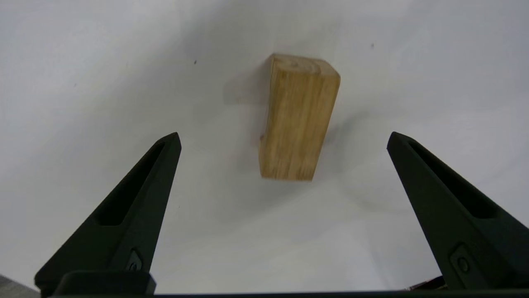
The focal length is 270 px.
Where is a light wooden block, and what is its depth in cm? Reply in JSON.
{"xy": [306, 79], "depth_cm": 11.7}
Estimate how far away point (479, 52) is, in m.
0.15
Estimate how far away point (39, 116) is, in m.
0.15
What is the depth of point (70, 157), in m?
0.17
